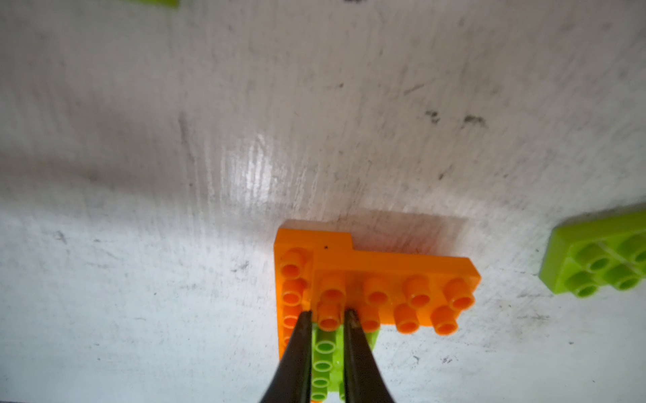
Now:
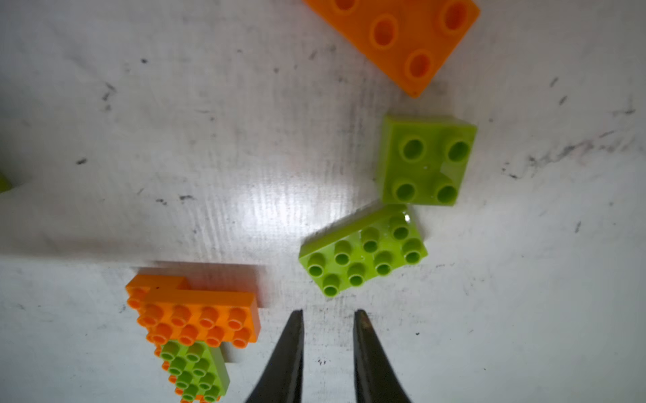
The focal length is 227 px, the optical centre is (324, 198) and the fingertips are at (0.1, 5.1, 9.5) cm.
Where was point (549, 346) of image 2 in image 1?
out of view
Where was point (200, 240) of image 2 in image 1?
[437, 191]
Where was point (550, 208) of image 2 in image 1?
out of view
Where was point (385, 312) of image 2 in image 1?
[564, 317]
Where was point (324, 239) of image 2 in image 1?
[605, 224]
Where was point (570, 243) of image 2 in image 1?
out of view
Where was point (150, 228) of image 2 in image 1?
[379, 156]
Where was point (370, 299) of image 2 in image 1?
[562, 302]
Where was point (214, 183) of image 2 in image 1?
[532, 109]
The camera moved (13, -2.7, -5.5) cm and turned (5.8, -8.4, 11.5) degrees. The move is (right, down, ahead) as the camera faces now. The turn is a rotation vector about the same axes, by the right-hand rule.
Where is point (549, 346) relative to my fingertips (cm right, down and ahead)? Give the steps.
Same point in image 1: out of view, so can't triangulate
Estimated depth ~ 17.8 cm
Right of the camera ~ 17.8 cm
Down from the camera ~ 10.9 cm
From the fingertips = (right, down, depth) - fingertips = (17.8, 10.9, 17.8) - (0.1, 5.1, 9.5) = (17.7, 5.8, 8.3) cm
Between the fingers? no
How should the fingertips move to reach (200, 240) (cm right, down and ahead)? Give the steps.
Same point in image 1: (437, 191)
Lens distortion: small
With the camera's turn undone = (437, 191) rotated by (-5.8, 8.4, -11.5) degrees = (480, 186)
Parallax in x = 480 - 200 = 280 px
Pixels from centre = 480 - 324 = 156 px
Depth = (focal length * move right - pixels from centre * move ahead) / parallax = (227 * 13 - 156 * (-5.5)) / 280 = (2951 - (-858)) / 280 = 3809 / 280 = 13.6 cm
Right of the camera ~ -7.5 cm
Down from the camera ~ 2.3 cm
From the fingertips = (right, down, depth) - fingertips = (-7.5, 2.3, 13.6) - (0.1, 5.1, 9.5) = (-7.6, -2.8, 4.1) cm
Between the fingers? no
